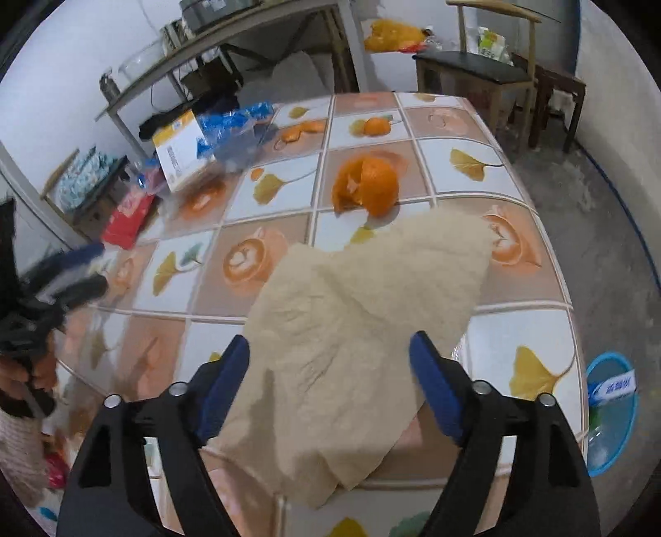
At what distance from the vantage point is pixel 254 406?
0.146 m

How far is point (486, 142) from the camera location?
23.3cm

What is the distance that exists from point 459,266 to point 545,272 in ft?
0.245

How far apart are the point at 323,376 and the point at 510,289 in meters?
0.138

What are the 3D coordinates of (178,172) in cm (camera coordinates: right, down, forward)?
(-20.8, -14.0, 29.4)

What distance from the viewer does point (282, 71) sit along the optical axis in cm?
100.8

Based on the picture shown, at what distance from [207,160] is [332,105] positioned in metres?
0.220

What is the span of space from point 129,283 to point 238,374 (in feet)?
0.852

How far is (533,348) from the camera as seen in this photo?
118mm

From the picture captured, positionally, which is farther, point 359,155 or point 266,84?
point 266,84

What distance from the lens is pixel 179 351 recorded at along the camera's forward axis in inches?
7.16

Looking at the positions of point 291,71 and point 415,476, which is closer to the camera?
point 415,476

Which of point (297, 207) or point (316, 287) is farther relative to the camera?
point (297, 207)

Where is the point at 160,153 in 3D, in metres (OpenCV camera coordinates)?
(-0.255, -0.181, 0.296)

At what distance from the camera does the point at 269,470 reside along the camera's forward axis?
0.120 metres

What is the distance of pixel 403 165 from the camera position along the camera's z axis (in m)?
0.232

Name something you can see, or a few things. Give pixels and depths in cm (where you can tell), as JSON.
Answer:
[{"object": "blue basin", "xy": [612, 413]}, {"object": "tiled table", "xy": [533, 331], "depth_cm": 12.3}, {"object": "large orange peel", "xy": [368, 186], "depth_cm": 18.7}, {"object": "beige paper napkin", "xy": [364, 314], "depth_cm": 16.3}]

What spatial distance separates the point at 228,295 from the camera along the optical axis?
0.653ft
